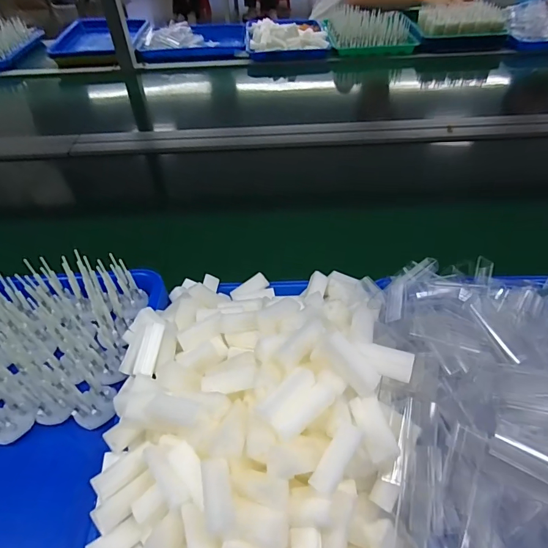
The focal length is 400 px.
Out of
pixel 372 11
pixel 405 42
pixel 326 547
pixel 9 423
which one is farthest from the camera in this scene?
pixel 372 11

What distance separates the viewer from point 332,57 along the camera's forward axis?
120.3 cm

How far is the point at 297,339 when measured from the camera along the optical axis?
0.302 metres

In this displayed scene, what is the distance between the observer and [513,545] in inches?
10.68

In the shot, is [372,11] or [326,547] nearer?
[326,547]

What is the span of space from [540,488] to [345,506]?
0.128 m

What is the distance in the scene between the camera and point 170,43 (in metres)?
1.281

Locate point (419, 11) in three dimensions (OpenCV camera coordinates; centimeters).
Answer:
(47.1, -84.9, 127.7)

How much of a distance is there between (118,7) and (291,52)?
490 mm

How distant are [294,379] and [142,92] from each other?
122.2 cm

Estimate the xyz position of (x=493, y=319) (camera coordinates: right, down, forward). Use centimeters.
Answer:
(19.6, 4.1, 35.3)

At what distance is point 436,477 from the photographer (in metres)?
0.274

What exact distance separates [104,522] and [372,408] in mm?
197

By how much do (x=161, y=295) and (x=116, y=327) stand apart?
0.186ft

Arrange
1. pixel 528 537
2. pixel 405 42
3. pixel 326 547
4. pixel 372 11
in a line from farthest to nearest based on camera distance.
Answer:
pixel 372 11, pixel 405 42, pixel 528 537, pixel 326 547

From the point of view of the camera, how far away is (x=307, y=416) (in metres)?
0.267

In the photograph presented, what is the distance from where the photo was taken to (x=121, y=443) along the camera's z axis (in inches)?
11.59

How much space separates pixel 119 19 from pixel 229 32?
0.399 meters

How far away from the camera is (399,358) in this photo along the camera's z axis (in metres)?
0.288

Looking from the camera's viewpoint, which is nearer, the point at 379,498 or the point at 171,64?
the point at 379,498

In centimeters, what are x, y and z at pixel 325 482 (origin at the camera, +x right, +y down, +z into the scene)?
(3.2, 12.9, 24.4)

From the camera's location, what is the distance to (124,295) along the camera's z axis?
16.88 inches

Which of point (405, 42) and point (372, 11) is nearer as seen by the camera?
point (405, 42)
